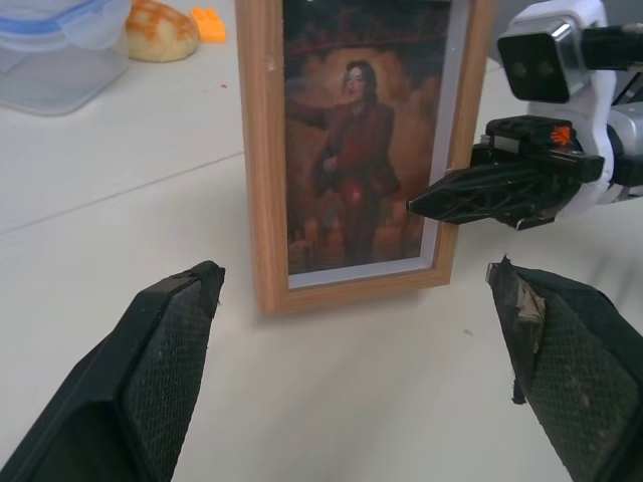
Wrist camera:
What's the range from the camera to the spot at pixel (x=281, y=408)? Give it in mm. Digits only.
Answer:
201
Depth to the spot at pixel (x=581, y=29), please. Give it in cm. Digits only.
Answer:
18.0
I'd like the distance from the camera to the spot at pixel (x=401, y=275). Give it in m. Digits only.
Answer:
0.217
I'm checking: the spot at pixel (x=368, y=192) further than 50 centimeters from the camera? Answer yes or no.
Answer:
No
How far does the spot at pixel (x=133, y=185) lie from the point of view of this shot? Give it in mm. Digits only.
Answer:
276
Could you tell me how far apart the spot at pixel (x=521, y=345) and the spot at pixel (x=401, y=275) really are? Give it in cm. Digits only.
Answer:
13.2
